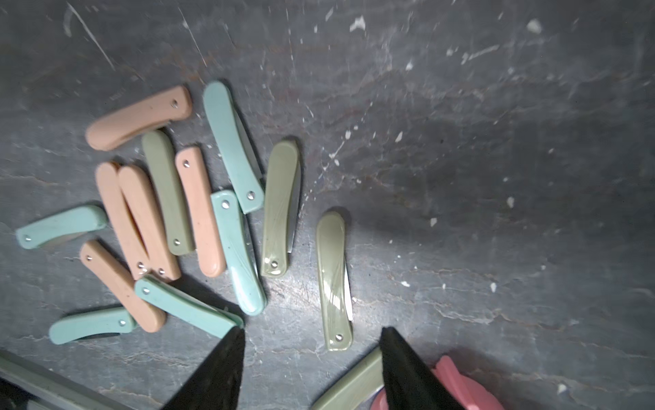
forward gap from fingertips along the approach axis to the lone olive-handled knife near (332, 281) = 7.6 centimeters.
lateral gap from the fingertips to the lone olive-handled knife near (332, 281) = Right 1.2 centimeters.
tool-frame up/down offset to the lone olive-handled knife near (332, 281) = Down 4.3 centimeters.
